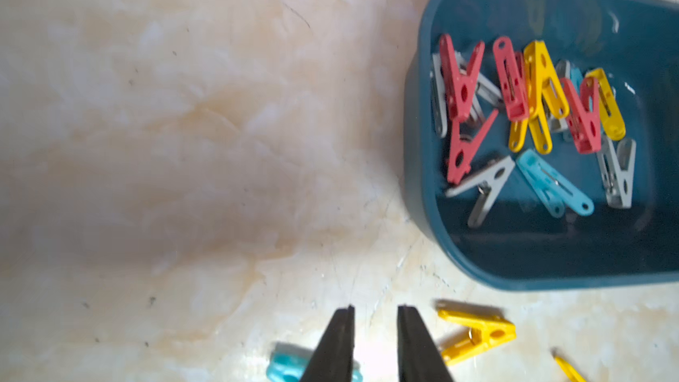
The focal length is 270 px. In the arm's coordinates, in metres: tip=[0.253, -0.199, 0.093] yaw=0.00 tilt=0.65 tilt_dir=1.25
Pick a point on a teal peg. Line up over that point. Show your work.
Teal peg: at (284, 368)
Spot straight below the gripper: (343, 269)
Offset right in the image ≈ -0.034 m
Offset up in the image ≈ -0.048 m
Image right, in the arm's axes = (cos(yaw), sin(yaw)) = (cos(0.00), sin(0.00)) = (1.000, 0.000)
Image up, in the arm's axes = (-sin(yaw), cos(yaw)) = (0.000, 1.000)
Move = offset right · image right + offset up · image up = -0.034 · (1.000, 0.000) + (-0.048) · (0.000, 1.000) = (-0.034, -0.048) m
Goal = tip + move = (0.253, -0.199) + (-0.034, -0.048) = (0.219, -0.247) m
Distance to move = √((-0.034)² + (-0.048)²) = 0.059 m
Already lined up (within 0.02 m)? 0.059 ≥ 0.02, so no
